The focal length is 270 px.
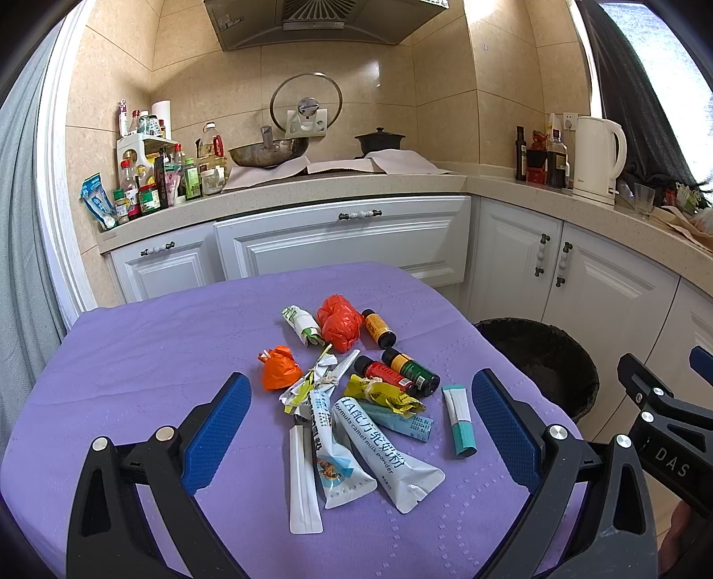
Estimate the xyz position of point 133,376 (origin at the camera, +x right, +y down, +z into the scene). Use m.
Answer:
(-0.308, 0.105, 0.266)

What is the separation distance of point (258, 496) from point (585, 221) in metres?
0.704

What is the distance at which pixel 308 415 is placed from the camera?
21.4 centimetres

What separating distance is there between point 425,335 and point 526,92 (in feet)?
3.989

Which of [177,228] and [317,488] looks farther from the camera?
[177,228]

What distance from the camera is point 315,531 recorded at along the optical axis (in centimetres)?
13.5

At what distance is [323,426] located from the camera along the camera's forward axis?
0.620 ft

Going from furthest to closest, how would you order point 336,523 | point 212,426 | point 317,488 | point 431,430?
point 431,430 → point 317,488 → point 336,523 → point 212,426

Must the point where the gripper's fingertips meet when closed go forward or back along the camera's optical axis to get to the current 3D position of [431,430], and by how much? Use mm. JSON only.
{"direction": "forward", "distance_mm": 82}

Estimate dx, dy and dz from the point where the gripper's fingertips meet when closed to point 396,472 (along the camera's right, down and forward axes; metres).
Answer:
(0.026, 0.087, 0.031)

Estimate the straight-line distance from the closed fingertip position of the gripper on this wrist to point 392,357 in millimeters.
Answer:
156

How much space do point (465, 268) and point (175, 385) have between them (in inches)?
35.83

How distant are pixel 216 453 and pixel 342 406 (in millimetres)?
135

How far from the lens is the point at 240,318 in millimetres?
390

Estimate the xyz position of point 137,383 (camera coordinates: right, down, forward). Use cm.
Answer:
(-29.0, 11.0, 25.6)

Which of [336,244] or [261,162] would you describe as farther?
[261,162]

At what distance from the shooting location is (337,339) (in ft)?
1.000

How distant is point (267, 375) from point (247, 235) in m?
0.504

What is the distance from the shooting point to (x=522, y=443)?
6.6 centimetres

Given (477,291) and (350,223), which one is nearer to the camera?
(350,223)

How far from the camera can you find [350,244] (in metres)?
0.746

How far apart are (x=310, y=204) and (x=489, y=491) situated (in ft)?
2.374

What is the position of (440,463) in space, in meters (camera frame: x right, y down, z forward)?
(0.064, 0.131, 0.182)

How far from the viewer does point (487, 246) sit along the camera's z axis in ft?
2.662

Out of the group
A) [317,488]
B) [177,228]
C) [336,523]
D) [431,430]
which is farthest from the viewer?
[177,228]

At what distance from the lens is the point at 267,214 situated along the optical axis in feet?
2.112

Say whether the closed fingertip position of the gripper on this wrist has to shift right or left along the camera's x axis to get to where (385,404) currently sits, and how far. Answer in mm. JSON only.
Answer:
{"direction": "right", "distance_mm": 22}
